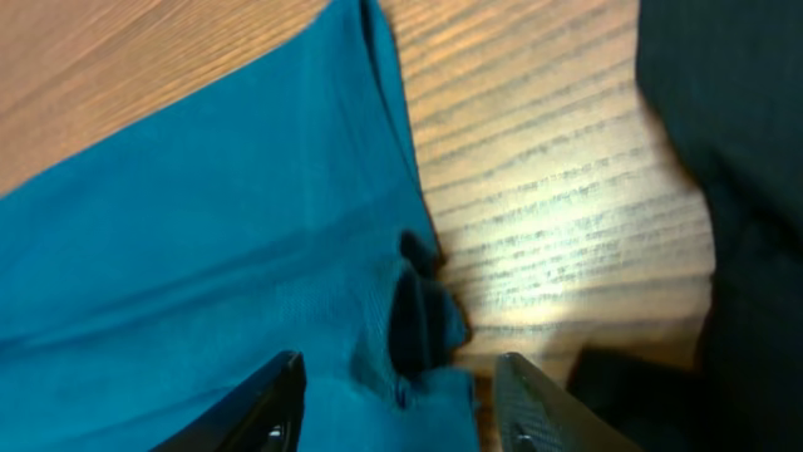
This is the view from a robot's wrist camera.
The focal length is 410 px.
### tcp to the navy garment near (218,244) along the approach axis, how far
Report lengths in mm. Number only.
111

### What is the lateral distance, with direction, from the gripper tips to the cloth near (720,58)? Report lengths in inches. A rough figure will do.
right: 4

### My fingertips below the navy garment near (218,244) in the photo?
yes

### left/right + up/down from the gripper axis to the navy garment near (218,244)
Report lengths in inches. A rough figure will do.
left: 4, down: 1

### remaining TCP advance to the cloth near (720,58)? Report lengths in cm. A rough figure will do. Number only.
6

